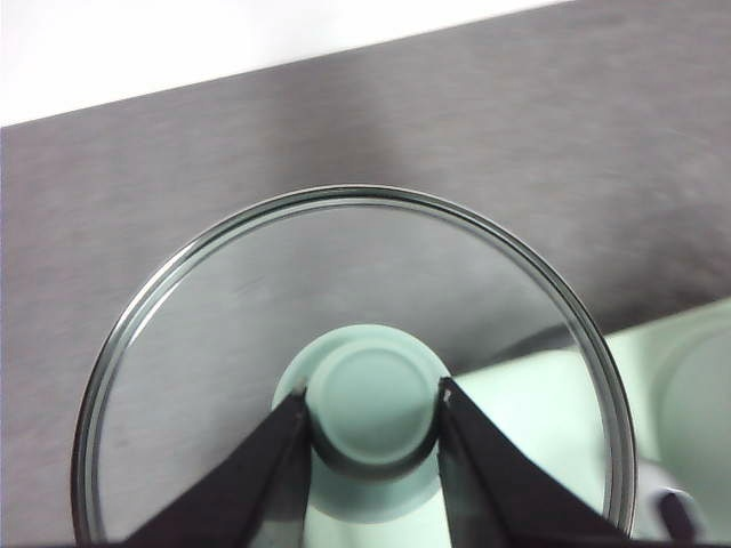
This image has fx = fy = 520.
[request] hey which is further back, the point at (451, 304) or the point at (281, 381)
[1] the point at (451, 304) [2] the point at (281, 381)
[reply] 1
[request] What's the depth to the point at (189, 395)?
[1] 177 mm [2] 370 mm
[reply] 2
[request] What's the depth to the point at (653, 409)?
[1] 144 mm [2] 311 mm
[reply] 2
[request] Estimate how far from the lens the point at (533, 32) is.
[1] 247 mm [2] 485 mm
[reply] 2
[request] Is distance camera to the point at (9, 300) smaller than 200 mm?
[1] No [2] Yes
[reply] 1
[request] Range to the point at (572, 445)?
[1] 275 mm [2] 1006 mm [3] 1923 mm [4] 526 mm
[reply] 1
